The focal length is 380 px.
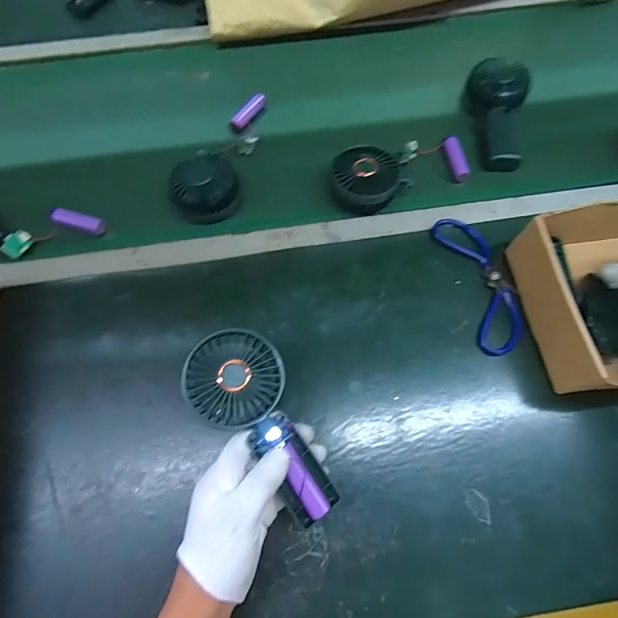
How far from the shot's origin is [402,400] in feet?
1.303

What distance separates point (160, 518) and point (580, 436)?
0.417m

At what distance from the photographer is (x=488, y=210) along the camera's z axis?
0.478 metres

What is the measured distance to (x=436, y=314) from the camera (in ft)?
1.428

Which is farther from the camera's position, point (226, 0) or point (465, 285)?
point (226, 0)

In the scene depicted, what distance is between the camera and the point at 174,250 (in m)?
0.468

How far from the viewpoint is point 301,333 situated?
1.406ft

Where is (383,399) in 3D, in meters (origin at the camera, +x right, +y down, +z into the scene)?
(0.077, 0.093, 0.398)

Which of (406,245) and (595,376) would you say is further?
(406,245)

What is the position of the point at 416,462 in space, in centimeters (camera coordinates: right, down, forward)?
(10.4, 14.9, 37.3)

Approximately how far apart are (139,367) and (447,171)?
18.00 inches

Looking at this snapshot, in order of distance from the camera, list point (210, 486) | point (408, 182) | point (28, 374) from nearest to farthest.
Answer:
point (210, 486) → point (28, 374) → point (408, 182)

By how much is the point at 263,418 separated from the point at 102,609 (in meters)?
0.220

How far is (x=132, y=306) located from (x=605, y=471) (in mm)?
522

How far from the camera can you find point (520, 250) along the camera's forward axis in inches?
16.50

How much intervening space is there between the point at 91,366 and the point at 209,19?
584mm

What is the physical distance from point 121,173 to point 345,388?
0.498 metres

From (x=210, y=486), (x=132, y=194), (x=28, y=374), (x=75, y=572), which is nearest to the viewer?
(x=210, y=486)

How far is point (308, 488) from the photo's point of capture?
1.081ft

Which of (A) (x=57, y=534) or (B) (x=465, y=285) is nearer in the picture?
(A) (x=57, y=534)

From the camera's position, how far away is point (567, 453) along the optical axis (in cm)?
38.0

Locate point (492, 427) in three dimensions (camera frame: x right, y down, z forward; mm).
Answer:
(182, 118, 382)

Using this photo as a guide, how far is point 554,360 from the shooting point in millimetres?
384
